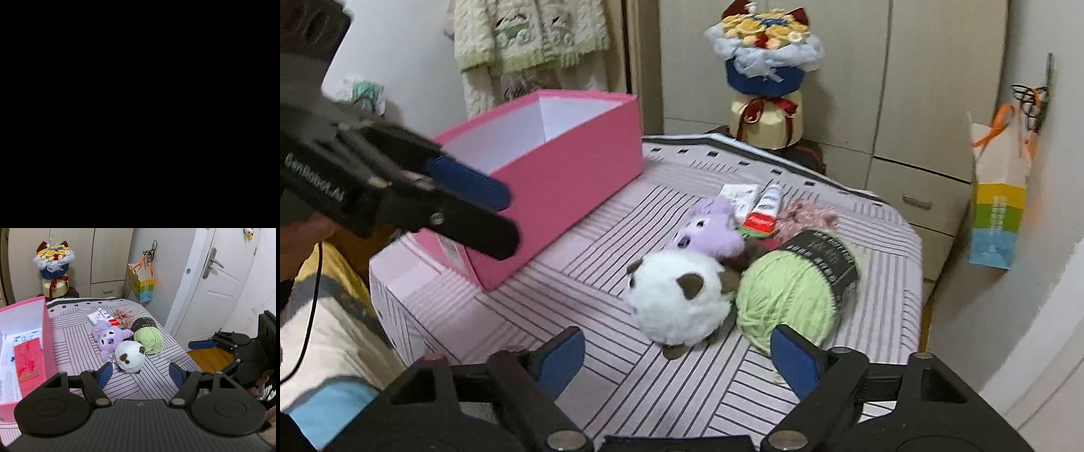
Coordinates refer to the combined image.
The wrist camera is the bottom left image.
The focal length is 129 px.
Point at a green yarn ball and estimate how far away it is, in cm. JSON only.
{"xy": [148, 338], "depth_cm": 33.3}
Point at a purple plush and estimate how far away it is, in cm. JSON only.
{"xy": [108, 339], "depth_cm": 32.3}
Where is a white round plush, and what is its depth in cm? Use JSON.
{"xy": [129, 357], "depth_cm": 26.8}
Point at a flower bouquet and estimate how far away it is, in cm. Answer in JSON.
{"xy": [53, 267], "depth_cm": 53.2}
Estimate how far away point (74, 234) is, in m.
0.645
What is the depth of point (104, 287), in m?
1.138
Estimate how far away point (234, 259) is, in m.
0.678
